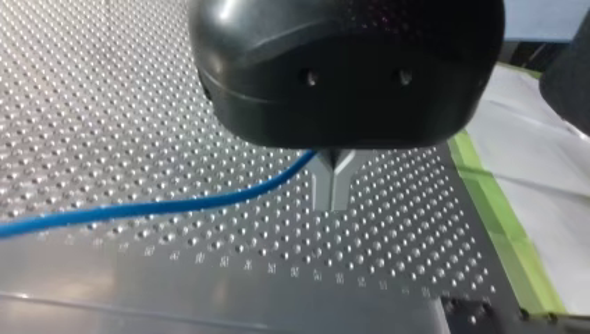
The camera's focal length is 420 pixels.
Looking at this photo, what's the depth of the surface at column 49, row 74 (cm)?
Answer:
48.6
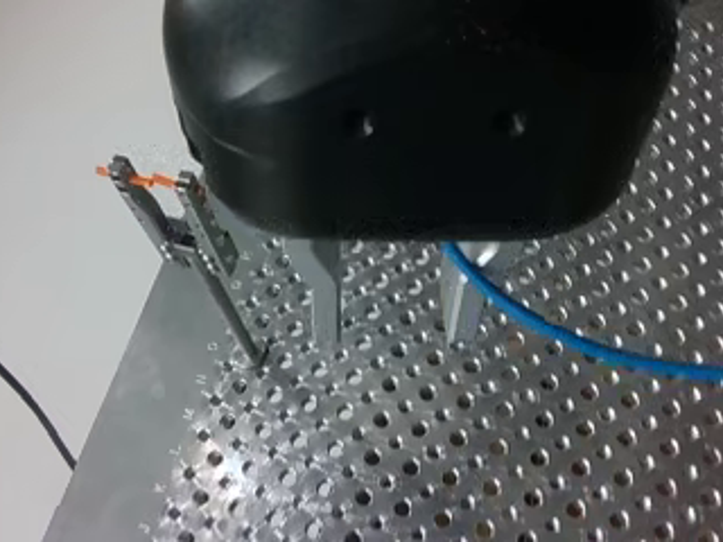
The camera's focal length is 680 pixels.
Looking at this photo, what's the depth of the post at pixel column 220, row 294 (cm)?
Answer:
31.5
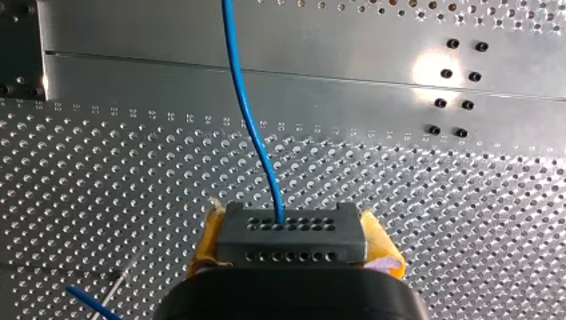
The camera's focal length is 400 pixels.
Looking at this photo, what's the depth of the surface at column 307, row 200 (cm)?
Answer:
46.8
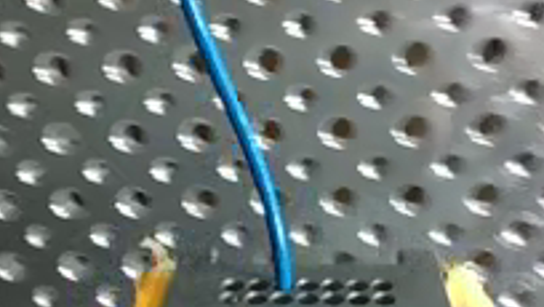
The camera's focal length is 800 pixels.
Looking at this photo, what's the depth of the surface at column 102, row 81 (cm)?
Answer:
22.8
